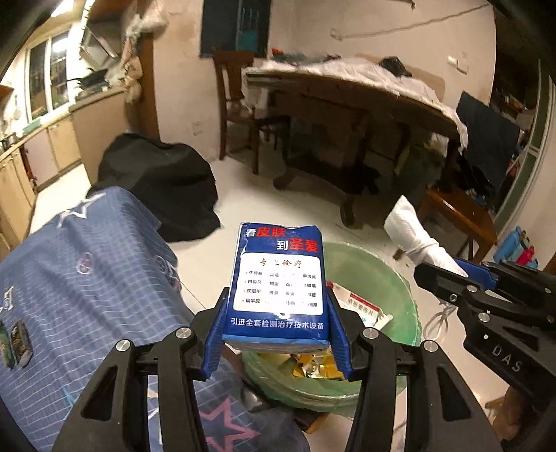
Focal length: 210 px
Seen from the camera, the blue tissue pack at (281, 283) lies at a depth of 10.3 cm.
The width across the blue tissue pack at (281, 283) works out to 4.7 cm.
